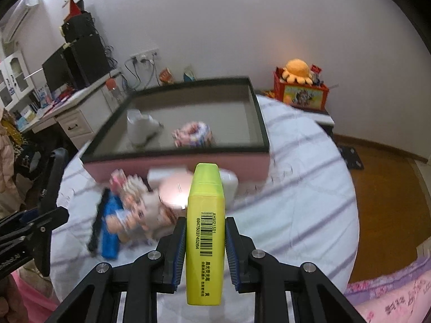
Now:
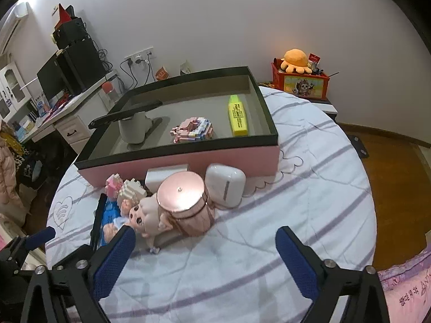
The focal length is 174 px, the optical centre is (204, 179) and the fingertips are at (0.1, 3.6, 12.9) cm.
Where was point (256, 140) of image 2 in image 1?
[250, 148]
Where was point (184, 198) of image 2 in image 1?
[182, 196]
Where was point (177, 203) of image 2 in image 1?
[176, 200]
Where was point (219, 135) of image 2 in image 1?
[217, 142]
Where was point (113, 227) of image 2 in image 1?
[116, 219]
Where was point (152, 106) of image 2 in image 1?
[156, 109]
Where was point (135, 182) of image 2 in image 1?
[137, 178]
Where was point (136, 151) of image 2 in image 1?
[139, 150]
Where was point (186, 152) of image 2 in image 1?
[186, 154]
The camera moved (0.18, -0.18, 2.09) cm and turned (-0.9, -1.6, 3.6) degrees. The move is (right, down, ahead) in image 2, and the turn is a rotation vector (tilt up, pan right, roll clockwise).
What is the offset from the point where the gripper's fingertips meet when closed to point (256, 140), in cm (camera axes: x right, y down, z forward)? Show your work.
In image 1: (250, 148)
Lens distortion: small
With the camera's turn undone = (250, 148) rotated by (0.9, 1.6, -3.6) degrees = (253, 142)
Parallax in x = 253 - 256 = -3 px, too small to triangulate
Depth by eye ~ 16.0 cm
Right of the camera ~ 5.1 cm
Down from the camera ~ -3.8 cm
From the fingertips = (right, down, depth) - fingertips = (5.1, -3.8, 16.0) - (0.1, 3.6, 12.9) = (5.0, -7.4, 3.1) cm
Between the fingers? no
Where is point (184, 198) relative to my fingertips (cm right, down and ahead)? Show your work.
In image 1: (182, 196)
Lens distortion: small
With the camera's turn undone = (182, 196) rotated by (0.9, 1.6, -3.6) degrees = (188, 194)
Parallax in x = 188 - 184 = 4 px, too small to triangulate
Depth by eye ~ 14.4 cm
Right of the camera = (x - centre x) * depth / focal length = (184 - 204) * 14.4 / 174 = -1.7 cm
Down from the camera = (y - centre y) * depth / focal length = (198 - 179) * 14.4 / 174 = 1.6 cm
From the fingertips = (right, down, depth) - fingertips = (-1.7, 1.6, 14.4) - (0.1, 3.6, 12.9) = (-1.8, -2.0, 1.5) cm
Between the fingers? no
